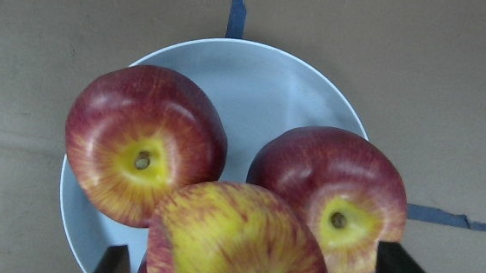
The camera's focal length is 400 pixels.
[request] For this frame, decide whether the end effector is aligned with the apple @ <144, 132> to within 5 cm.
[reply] Nope
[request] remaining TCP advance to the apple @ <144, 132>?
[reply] 18 mm
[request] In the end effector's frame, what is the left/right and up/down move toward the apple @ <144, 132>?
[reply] Left 45 mm, up 46 mm
